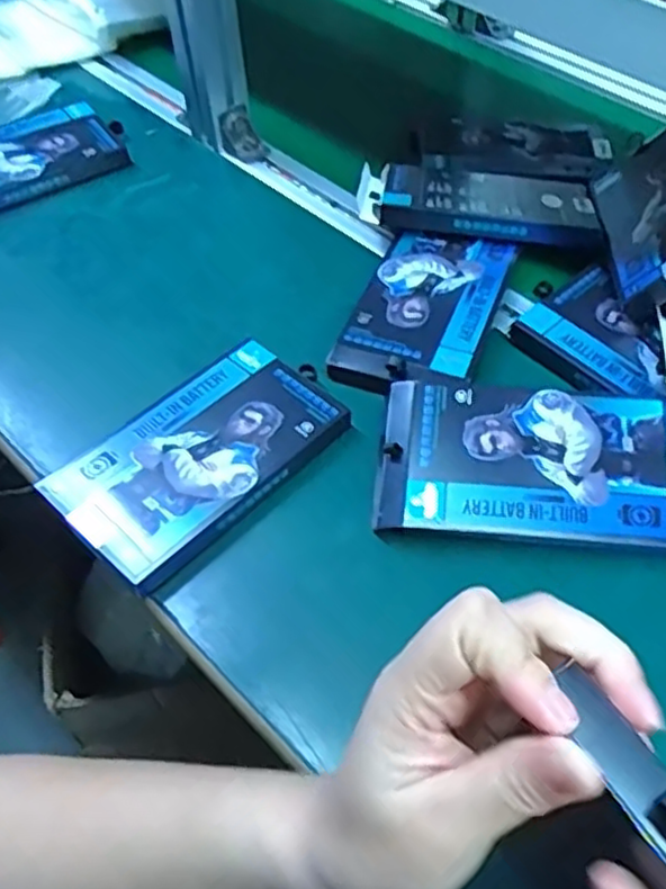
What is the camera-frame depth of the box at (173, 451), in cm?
45.7
